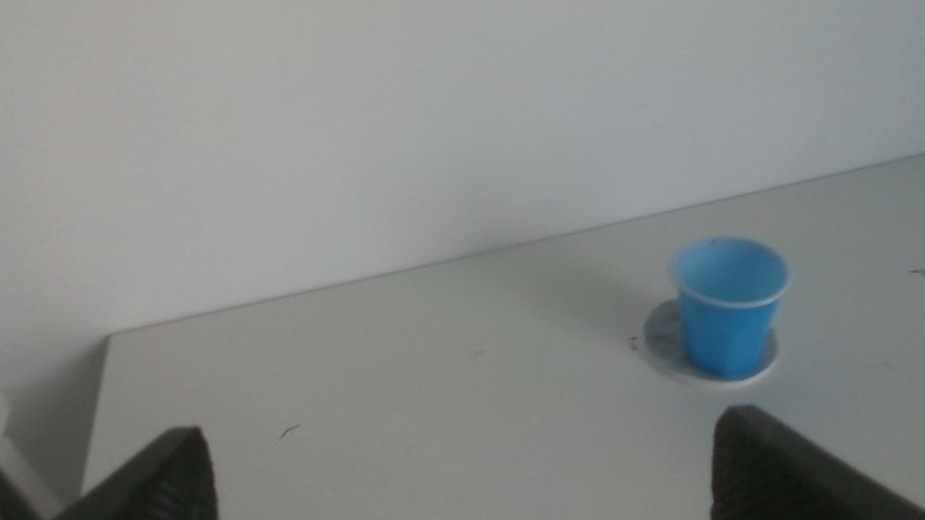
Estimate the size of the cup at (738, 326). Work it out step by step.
Actual size ≈ 9.5 cm
Endpoints: (724, 237), (747, 376)
Size in pixels = √((747 - 724)² + (376 - 237)²) = 141 px
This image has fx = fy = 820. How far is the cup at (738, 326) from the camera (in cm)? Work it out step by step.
Depth = focal length · actual size / size in pixels = 820 · 9.5 / 141 = 55.2 cm
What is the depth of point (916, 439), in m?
0.514
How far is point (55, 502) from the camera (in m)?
0.761
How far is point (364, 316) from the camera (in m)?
0.662
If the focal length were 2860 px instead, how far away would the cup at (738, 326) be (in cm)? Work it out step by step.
Depth = focal length · actual size / size in pixels = 2860 · 9.5 / 141 = 192.7 cm
